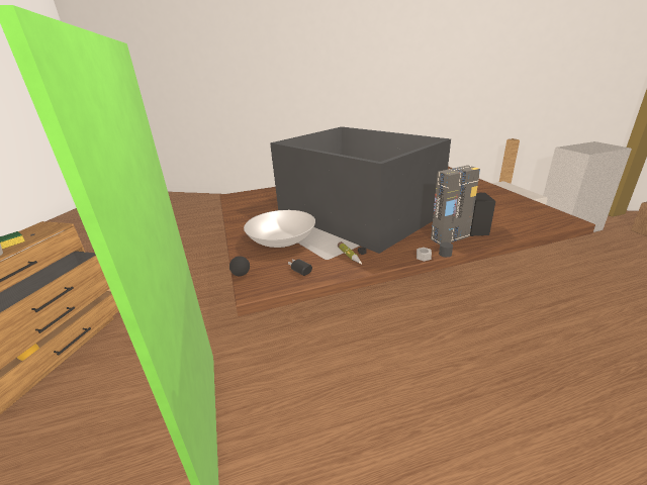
<question>Less than 50 cm between the lens and the box at <454, 203>?</question>
<answer>nope</answer>
<question>Can you measure the box at <454, 203> to the bowl at <280, 227>, in cm? Number only.</question>
<answer>46.3</answer>
<question>Of the two, the ball at <240, 266> and the bowl at <280, 227>, which one is farther back?</question>
<answer>bowl</answer>
